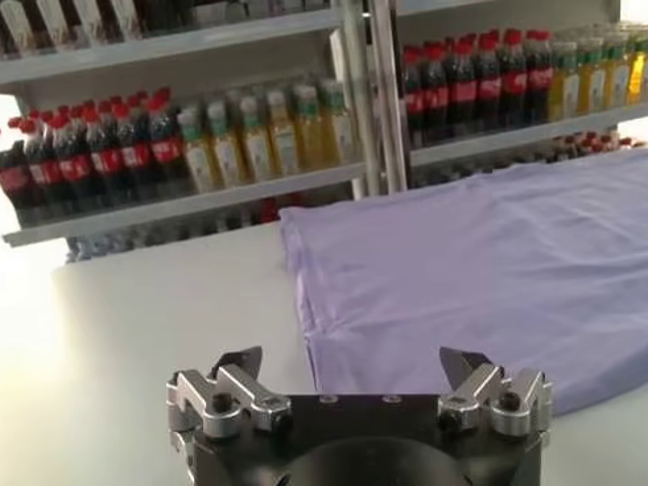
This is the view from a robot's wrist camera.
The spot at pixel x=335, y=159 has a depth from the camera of 1.119 m.
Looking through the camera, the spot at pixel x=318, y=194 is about 1.349 m away.
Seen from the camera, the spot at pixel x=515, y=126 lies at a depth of 1.160 m.
